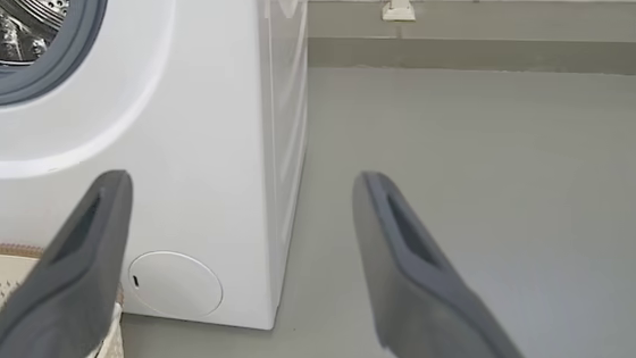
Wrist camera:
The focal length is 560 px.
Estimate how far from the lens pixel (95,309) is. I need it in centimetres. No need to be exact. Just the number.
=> 8
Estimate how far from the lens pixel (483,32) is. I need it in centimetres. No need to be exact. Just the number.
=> 120
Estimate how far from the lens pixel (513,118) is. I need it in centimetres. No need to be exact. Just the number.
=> 104
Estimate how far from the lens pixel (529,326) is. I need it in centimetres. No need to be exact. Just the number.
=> 68
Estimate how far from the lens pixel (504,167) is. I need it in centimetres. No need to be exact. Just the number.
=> 92
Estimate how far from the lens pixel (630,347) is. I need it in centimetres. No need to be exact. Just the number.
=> 66
